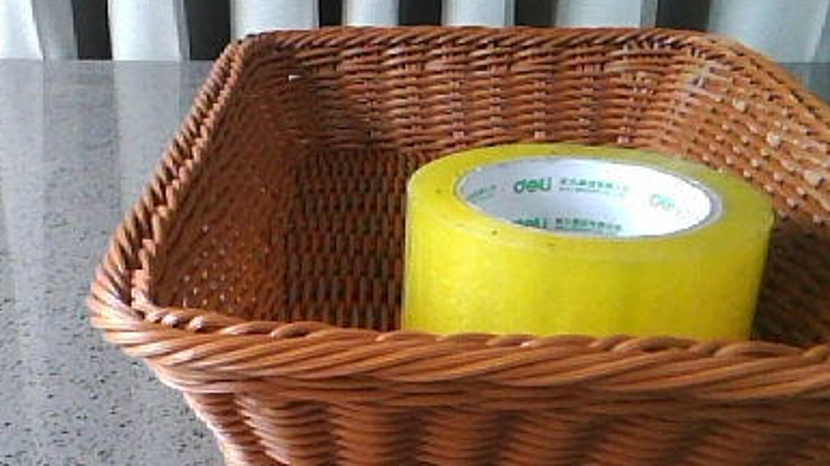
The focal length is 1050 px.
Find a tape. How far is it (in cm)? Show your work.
Location: (544, 236)
Edge pixels: (407, 236), (766, 243)
Size in pixels = √((766 − 407)² + (243 − 236)²) = 359 px
Actual size ≈ 10.6 cm
Distance from the camera = focal length × actual size / size in pixels = 1050 × 10.6 / 359 = 31.0 cm
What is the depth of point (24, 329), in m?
0.396
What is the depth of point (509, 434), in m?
0.265
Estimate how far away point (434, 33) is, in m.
0.533
